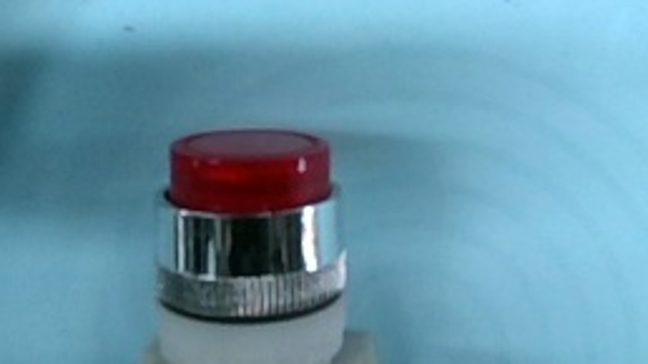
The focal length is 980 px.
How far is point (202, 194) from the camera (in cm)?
13.4
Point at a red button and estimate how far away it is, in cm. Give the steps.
Location: (237, 171)
Edge pixels: (172, 171), (330, 171)
Span in the image = 330 - 172 = 158 px
Real span ≈ 2.2 cm
Depth = focal length * real span / span in the image = 980 * 2.2 / 158 = 13.6 cm
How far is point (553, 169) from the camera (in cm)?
16.0
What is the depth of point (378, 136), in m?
0.160
